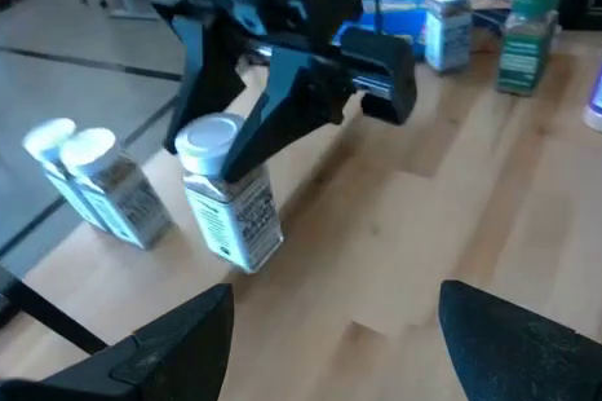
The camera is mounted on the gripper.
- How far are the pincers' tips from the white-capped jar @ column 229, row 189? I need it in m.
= 0.159
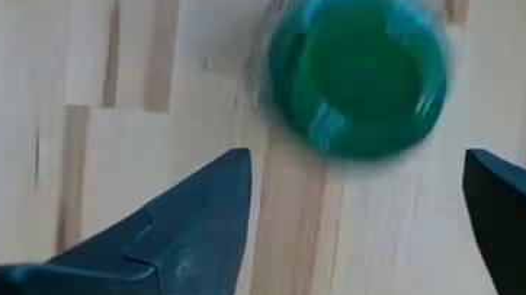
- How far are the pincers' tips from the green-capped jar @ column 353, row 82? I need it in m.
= 0.020
